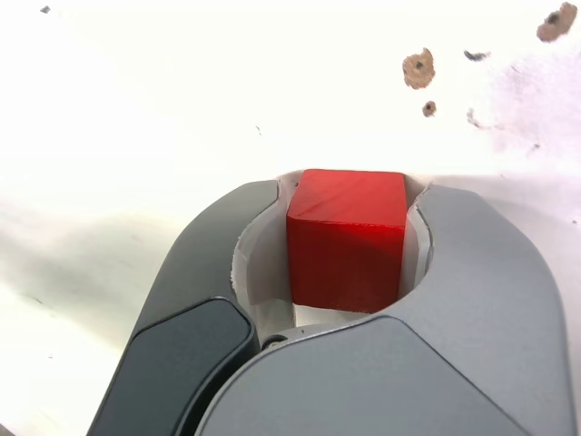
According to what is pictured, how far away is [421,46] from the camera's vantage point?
11.6 cm

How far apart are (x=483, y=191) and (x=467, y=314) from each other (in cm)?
9.0

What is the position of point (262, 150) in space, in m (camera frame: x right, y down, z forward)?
(-0.011, -0.029, 0.150)

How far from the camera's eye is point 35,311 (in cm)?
27.0

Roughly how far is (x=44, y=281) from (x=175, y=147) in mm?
164

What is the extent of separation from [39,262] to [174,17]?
192 mm

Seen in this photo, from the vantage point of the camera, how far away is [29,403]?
37.6 centimetres

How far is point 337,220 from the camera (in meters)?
0.11

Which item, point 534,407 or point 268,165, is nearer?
point 534,407

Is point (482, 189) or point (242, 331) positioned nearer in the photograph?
point (242, 331)

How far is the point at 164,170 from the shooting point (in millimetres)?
168

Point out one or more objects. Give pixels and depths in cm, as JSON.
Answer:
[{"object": "glossy red cube", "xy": [349, 238], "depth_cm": 11.3}]

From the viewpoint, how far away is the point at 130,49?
0.14 m

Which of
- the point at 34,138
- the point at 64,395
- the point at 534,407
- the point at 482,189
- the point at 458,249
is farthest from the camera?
the point at 64,395

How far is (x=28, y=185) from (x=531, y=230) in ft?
0.82

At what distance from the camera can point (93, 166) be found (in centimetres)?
17.8

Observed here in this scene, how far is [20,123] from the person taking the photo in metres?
0.17

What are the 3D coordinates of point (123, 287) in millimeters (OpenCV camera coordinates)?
(-105, 44, 225)
